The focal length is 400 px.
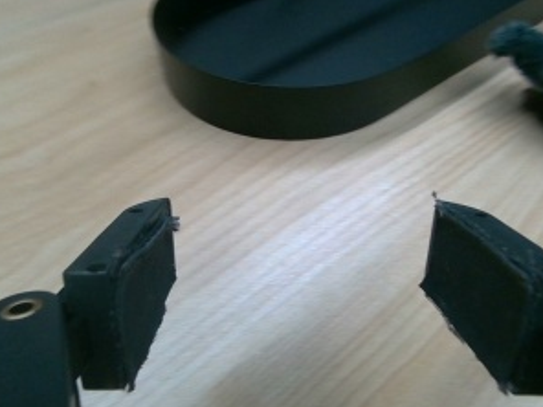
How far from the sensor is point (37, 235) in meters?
0.161

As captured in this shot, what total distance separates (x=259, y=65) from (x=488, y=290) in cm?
18.7

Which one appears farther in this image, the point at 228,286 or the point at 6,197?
the point at 6,197

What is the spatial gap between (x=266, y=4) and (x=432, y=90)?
0.132m

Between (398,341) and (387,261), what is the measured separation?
3.1 centimetres

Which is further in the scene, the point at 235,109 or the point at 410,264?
the point at 235,109

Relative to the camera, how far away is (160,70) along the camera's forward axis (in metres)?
0.231

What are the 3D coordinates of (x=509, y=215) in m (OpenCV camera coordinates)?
(0.098, 0.005, 0.166)

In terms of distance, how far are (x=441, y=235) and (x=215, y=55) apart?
0.610 ft

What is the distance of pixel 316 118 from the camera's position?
0.608 feet

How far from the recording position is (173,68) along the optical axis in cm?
19.5

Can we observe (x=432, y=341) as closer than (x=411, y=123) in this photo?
Yes

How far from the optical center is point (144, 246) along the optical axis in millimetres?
81

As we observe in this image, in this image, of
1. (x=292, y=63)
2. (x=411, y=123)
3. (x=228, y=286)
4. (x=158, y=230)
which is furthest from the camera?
(x=292, y=63)

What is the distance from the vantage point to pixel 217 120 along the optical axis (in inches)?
7.73

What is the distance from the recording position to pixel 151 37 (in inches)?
10.01

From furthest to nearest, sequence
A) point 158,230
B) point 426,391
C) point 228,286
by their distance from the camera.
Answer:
point 228,286
point 426,391
point 158,230

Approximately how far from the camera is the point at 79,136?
0.648 ft

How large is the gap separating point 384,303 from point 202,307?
0.213 ft

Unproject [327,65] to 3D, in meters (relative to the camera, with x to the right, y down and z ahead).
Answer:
(0.032, -0.080, 0.230)

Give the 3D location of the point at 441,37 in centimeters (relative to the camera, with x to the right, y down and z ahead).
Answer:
(10.6, -10.4, 24.9)

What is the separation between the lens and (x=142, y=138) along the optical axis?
0.197 m

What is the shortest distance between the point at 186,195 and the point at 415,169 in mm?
104
